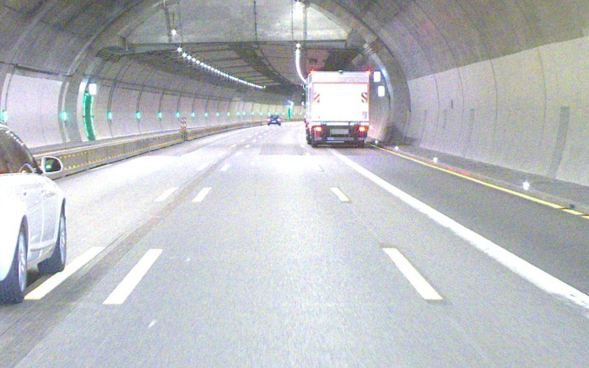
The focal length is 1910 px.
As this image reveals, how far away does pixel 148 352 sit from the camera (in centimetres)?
1207

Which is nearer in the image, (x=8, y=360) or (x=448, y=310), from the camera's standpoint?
(x=8, y=360)

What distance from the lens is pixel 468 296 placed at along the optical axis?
15912mm

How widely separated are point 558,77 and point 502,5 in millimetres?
5815

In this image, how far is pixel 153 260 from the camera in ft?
63.4

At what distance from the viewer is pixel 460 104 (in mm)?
72591

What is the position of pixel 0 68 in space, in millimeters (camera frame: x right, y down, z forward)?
(-10347, -4031, 67100)

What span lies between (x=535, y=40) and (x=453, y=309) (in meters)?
33.4

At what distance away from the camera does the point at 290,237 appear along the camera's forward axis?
76.2 feet

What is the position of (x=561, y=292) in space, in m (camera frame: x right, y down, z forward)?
(2.29, 0.92, 16.37)

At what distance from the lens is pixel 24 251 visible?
1442cm

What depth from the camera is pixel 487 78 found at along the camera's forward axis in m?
61.3

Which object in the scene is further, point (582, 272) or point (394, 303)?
point (582, 272)

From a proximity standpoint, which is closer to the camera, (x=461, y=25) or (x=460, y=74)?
(x=461, y=25)

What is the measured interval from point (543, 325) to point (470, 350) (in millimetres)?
1812

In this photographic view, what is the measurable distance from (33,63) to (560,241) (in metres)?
53.3

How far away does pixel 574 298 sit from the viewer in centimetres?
1583

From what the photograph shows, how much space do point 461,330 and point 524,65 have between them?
3869 centimetres

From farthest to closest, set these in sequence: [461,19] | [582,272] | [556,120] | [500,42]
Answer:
1. [461,19]
2. [500,42]
3. [556,120]
4. [582,272]

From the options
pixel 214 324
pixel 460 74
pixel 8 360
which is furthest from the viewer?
pixel 460 74

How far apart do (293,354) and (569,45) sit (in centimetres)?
3139

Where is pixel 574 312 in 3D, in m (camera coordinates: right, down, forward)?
(2.13, 0.97, 14.57)

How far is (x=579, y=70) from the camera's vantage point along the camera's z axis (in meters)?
41.9
